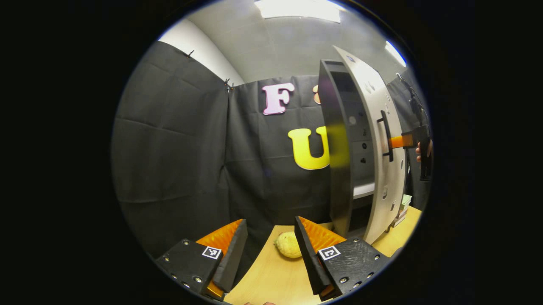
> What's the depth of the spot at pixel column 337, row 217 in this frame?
20.9 inches.
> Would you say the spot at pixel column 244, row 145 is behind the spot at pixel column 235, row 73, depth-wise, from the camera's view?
No.
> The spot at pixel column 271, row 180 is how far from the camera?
36.0 inches.
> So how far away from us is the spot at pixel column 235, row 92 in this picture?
47.1 inches.
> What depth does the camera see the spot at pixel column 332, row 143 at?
25.2 inches.
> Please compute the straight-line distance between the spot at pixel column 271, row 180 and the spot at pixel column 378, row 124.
30.1 inches.
